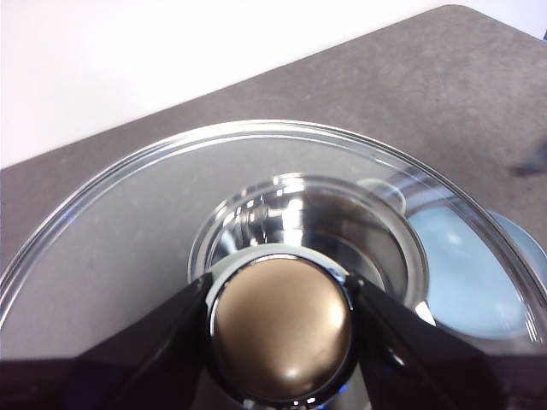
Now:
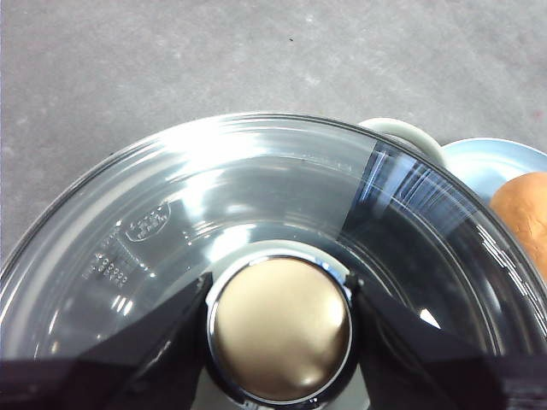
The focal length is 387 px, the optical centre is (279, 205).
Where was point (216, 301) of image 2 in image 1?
moved
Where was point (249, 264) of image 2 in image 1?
moved
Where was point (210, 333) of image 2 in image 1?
moved
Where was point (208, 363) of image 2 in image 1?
on the gripper
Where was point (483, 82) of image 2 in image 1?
[474, 174]
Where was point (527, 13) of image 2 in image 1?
[517, 133]
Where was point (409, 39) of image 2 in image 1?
[425, 147]
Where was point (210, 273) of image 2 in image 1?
on the gripper
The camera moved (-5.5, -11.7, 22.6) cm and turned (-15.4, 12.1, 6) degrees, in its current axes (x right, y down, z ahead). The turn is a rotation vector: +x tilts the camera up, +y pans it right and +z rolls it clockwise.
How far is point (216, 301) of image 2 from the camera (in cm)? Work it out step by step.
Match in image 1: it moved, so can't triangulate
Depth by eye ≈ 10.8 cm
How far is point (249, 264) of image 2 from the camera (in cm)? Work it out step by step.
Match in image 1: it moved, so can't triangulate
Depth by eye ≈ 11.1 cm
